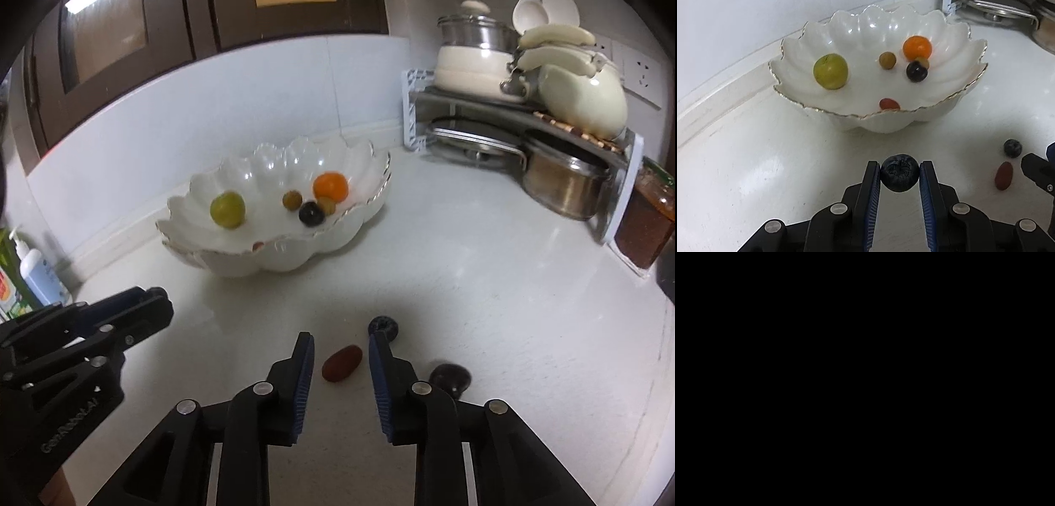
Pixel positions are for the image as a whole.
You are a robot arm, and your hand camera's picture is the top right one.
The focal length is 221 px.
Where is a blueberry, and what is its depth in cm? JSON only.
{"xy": [899, 172], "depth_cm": 11.4}
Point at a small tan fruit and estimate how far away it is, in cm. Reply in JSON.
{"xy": [887, 60], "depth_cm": 31.7}
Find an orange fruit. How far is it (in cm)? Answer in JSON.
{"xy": [917, 47], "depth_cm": 32.1}
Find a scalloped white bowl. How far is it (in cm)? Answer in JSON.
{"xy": [865, 25], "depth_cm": 37.3}
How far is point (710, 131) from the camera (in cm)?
25.4
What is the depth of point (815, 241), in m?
0.057
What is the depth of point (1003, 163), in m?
0.209
